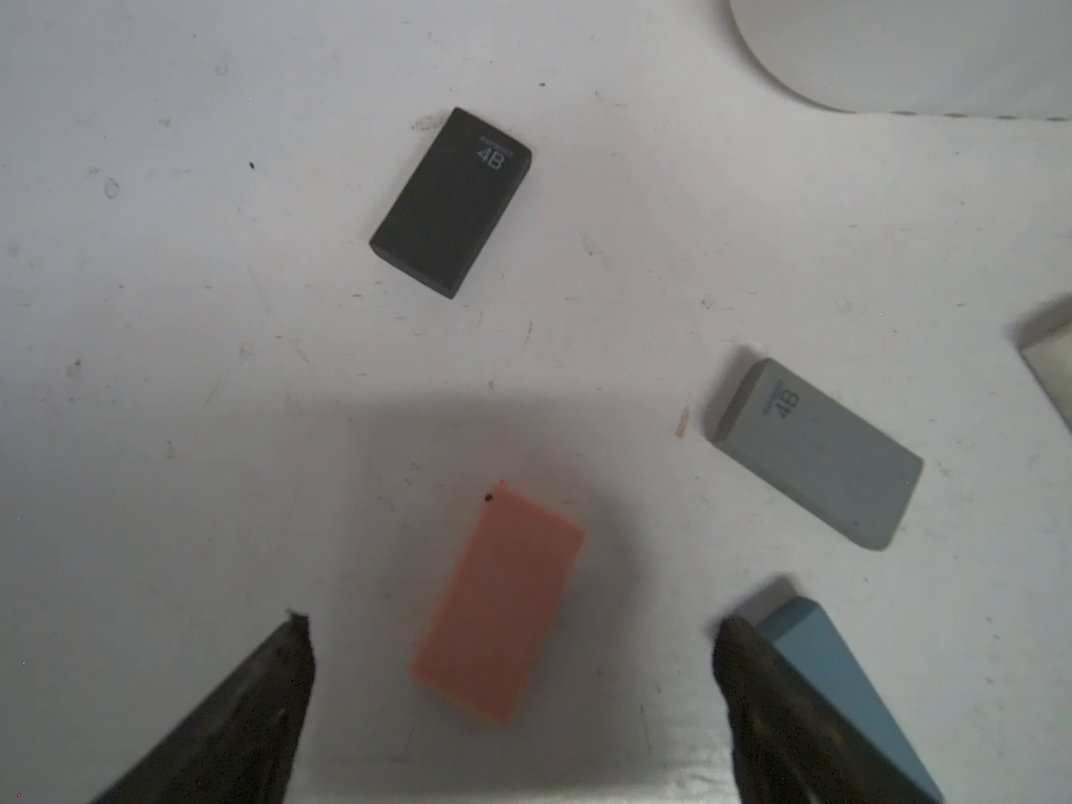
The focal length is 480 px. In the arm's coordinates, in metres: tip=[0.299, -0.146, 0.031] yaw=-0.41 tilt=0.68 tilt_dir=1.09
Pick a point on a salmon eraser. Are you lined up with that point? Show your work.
Salmon eraser: at (499, 603)
Spot straight below the gripper: (504, 621)
Error right in the picture ≈ -0.002 m
Error up in the picture ≈ 0.004 m
Picture right, in the arm's axes = (cos(yaw), sin(yaw)) = (cos(-0.41), sin(-0.41)) = (0.917, -0.399)
Picture up, in the arm's axes = (-sin(yaw), cos(yaw)) = (0.399, 0.917)
Move = error right × picture right + error up × picture up = -0.002 × (0.917, -0.399) + 0.004 × (0.399, 0.917) = (0.000, 0.004) m
New position = tip + move = (0.299, -0.146) + (0.000, 0.004) = (0.299, -0.142) m
Length of the move = √(0.000² + 0.004²) = 0.004 m
Lined up (within 0.02 m)? 0.004 < 0.02, so yes
